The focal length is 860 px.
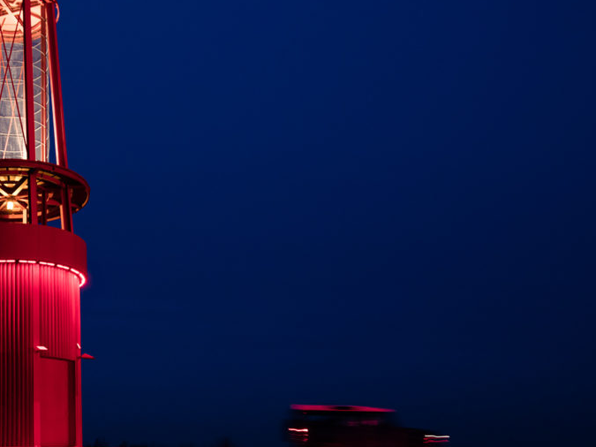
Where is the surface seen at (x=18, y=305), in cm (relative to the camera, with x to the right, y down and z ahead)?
(-894, 261, 2760)

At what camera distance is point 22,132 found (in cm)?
3106

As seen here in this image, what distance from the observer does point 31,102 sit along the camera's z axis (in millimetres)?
31531

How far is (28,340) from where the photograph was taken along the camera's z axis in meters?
27.3

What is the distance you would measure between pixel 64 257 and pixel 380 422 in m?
12.9

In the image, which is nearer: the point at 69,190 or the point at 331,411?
the point at 331,411

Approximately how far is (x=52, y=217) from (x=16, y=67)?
5933mm

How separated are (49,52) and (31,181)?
6309 millimetres

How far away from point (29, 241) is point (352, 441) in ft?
42.4

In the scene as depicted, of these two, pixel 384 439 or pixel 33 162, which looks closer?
pixel 384 439

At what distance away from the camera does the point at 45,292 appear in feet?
92.8

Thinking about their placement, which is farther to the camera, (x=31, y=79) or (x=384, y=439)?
(x=31, y=79)

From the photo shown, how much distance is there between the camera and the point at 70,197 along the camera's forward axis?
31.2m

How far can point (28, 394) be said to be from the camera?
1062 inches

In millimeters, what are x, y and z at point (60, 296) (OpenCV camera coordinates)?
(-7944, 2434, 28829)

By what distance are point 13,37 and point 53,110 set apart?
323 cm

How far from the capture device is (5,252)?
27.6 m

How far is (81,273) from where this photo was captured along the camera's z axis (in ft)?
99.2

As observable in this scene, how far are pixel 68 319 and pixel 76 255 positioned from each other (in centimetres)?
219

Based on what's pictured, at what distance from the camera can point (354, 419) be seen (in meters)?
21.4

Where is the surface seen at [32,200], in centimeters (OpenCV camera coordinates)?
(-898, -76, 2901)
